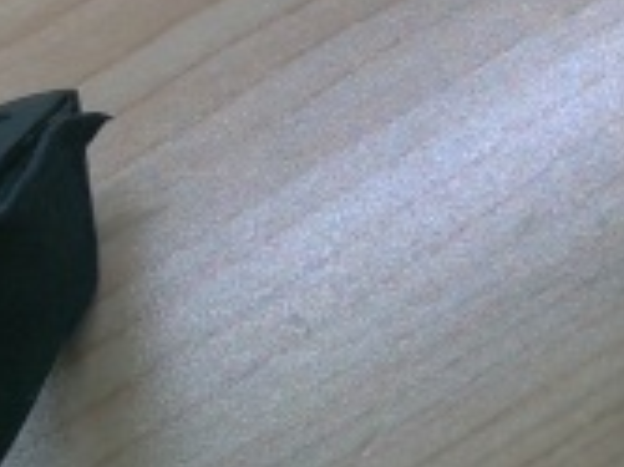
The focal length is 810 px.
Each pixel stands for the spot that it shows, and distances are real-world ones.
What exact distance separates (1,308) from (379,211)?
0.166ft

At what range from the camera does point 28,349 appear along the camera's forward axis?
0.078 m

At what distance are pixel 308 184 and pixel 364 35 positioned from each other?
2.5 cm

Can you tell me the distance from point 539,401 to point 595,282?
17mm

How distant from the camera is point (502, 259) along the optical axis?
10.5 cm

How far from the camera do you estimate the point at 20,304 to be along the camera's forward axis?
0.076 m

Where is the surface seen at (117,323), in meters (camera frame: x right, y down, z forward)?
(-0.024, 0.011, 0.104)

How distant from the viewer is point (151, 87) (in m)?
0.114

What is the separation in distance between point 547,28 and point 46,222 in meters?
0.076

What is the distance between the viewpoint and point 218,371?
0.101m

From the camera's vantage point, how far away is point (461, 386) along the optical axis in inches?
3.93

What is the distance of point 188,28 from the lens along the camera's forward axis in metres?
0.117

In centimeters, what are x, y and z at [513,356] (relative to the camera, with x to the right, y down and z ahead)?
(2.5, 1.5, 10.1)

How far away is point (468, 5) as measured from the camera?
0.385ft

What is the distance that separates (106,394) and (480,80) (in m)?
0.065

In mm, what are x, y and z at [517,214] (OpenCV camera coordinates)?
(27, -3, 106)

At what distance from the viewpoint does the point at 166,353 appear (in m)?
0.102
